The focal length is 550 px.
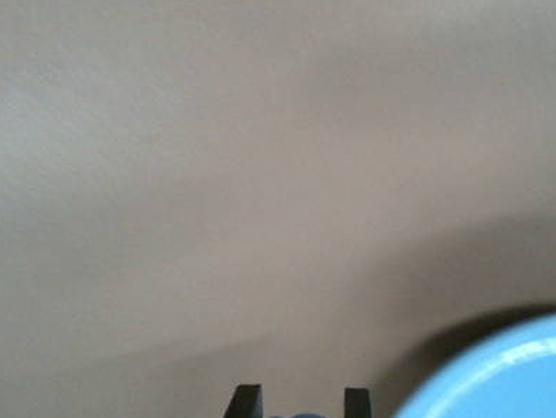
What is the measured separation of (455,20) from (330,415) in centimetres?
17.6

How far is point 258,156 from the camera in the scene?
0.728 ft

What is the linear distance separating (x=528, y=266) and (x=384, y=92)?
0.097 metres

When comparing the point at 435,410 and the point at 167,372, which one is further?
the point at 167,372

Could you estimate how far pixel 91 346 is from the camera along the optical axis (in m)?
0.241

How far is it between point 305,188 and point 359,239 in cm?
3.1

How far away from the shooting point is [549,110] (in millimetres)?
212

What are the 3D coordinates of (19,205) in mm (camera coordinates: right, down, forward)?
(-103, -1, 231)

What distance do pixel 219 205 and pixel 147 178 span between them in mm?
30

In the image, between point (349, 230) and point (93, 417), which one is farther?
point (93, 417)

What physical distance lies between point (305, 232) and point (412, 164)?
2.05 inches

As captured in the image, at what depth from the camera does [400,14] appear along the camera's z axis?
209mm

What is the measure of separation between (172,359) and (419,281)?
0.112 meters

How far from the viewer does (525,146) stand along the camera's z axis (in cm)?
21.5

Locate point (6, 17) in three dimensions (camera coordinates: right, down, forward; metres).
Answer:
(-0.101, -0.071, 0.217)

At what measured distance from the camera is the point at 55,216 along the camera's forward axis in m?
0.231

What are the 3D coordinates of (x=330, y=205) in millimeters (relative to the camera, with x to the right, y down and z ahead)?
(22, -1, 224)

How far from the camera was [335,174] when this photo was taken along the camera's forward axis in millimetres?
222

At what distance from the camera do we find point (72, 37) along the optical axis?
0.217 m

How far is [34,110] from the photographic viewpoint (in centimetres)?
22.3
